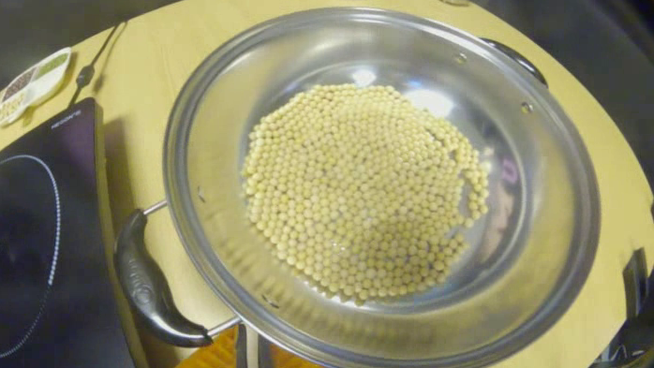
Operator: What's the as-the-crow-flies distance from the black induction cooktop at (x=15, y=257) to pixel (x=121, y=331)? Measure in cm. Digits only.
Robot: 11.3
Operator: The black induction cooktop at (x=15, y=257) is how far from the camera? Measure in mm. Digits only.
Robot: 115
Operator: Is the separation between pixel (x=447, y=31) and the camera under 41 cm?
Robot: yes
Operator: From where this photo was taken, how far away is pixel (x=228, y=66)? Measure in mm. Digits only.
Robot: 185
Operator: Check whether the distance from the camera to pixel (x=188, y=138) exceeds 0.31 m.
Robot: no
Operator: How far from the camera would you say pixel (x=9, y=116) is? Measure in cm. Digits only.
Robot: 23.4
